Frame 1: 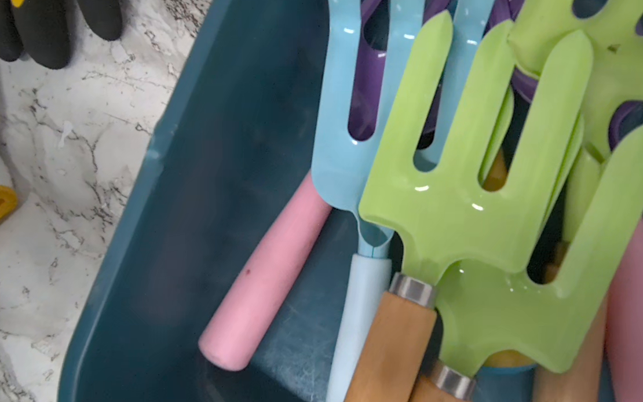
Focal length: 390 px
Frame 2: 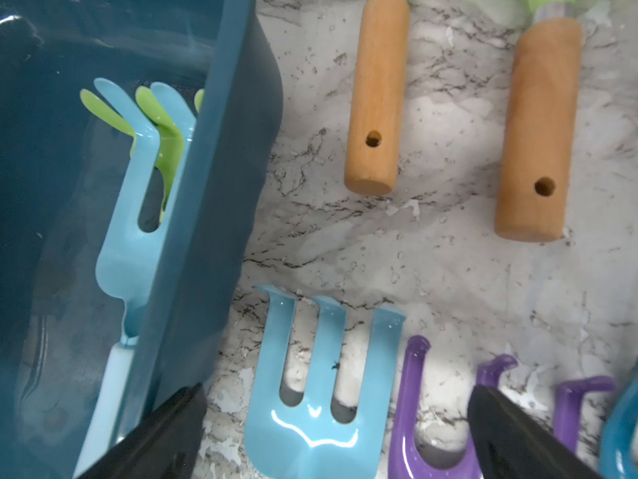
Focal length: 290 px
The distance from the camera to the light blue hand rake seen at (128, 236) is 135 mm.
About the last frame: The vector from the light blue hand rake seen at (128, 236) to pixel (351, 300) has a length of 107 mm.
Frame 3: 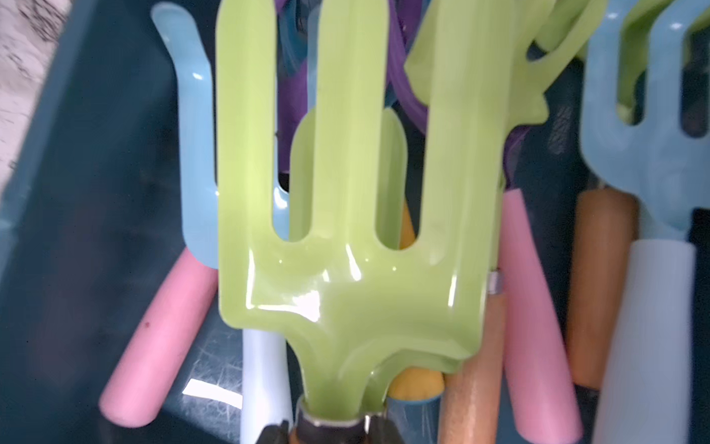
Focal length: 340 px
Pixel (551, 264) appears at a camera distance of 173 mm.
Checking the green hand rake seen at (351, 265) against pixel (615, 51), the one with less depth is the green hand rake seen at (351, 265).
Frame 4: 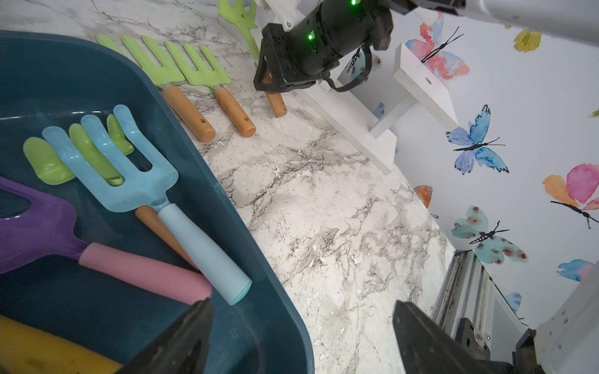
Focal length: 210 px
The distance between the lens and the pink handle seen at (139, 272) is 174 mm.
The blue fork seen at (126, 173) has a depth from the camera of 199 mm.
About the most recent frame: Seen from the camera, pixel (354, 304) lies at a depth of 299 mm.
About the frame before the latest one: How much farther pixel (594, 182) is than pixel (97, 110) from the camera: 66 mm.
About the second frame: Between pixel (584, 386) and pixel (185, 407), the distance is 150 mm.
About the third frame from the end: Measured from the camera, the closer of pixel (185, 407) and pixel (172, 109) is pixel (185, 407).
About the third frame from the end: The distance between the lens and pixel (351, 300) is 140 mm.
